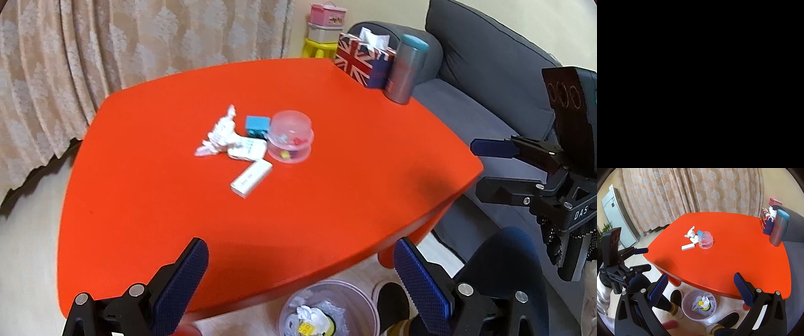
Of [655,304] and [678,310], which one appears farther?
[678,310]

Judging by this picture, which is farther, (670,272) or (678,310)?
(678,310)

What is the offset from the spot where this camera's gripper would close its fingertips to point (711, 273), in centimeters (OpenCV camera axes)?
(3.3, 3.1, 10.6)

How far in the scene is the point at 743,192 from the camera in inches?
32.13

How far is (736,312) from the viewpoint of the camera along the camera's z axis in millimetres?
432

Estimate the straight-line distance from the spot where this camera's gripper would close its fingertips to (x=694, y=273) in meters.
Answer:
0.13

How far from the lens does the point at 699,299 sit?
53.2 centimetres

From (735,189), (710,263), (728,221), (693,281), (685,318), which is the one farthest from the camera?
(735,189)

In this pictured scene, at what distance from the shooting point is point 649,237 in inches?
64.81

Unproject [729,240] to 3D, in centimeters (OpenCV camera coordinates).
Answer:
(12.4, -4.9, 31.9)

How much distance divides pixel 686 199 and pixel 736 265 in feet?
3.99

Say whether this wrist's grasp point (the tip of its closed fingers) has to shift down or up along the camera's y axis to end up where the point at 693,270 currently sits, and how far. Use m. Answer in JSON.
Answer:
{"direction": "down", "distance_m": 0.025}

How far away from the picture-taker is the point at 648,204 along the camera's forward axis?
109.0 centimetres

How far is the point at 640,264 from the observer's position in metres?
1.04

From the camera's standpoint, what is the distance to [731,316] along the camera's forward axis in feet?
1.32

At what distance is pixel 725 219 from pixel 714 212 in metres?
0.15

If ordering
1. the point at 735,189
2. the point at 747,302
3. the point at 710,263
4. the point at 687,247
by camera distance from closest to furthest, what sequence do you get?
1. the point at 747,302
2. the point at 710,263
3. the point at 687,247
4. the point at 735,189

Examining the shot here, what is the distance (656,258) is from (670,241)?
12.0cm

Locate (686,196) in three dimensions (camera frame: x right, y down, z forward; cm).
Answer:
(-22.2, -84.8, 100.1)

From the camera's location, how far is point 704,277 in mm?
232

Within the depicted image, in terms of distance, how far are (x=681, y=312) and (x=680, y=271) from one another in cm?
48.9

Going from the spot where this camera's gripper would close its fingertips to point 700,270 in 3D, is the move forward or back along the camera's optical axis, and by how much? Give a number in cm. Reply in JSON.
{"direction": "forward", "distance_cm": 12.2}

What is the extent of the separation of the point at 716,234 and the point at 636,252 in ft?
1.11

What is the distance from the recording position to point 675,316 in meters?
0.46

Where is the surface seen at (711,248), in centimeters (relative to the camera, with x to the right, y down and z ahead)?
(4.1, -1.4, 30.9)

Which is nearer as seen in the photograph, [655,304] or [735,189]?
[655,304]

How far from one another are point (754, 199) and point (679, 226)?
1.25m
